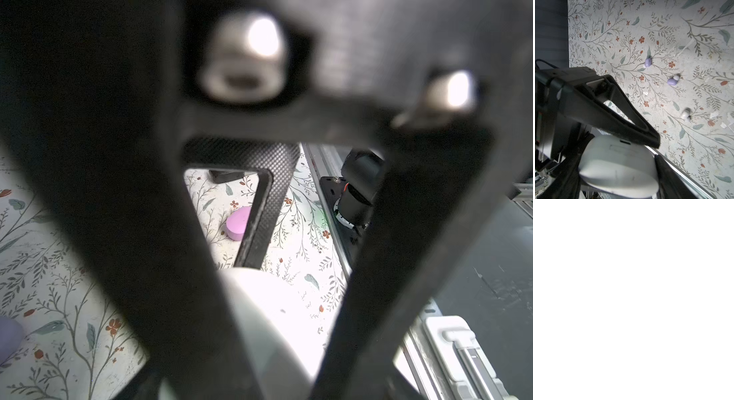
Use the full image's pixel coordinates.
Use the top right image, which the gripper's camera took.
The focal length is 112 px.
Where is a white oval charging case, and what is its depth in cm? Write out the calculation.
Position in the image: (620, 165)
Edge pixels: (582, 155), (658, 179)
Size in the image = sqrt((658 - 582)^2 + (179 - 155)^2) = 80 px
Actual size: about 5.3 cm
Distance from the camera = focal length * actual size / size in the image = 112 * 5.3 / 80 = 7.4 cm
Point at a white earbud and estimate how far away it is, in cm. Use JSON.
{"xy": [685, 114], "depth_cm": 25.2}
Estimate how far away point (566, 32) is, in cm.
62.0
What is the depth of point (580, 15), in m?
0.478
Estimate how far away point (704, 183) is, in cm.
26.6
